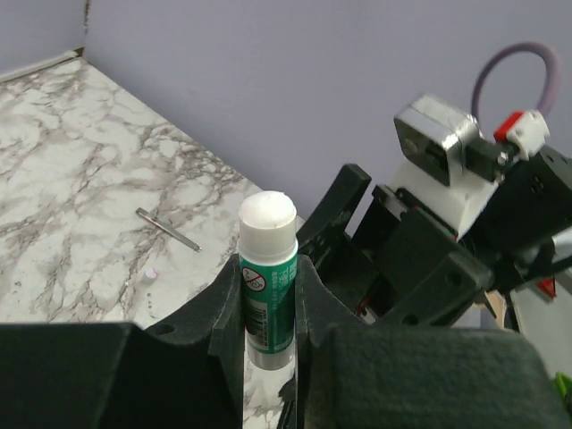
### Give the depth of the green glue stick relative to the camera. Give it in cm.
10.3cm

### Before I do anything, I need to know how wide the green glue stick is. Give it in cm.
1.6cm

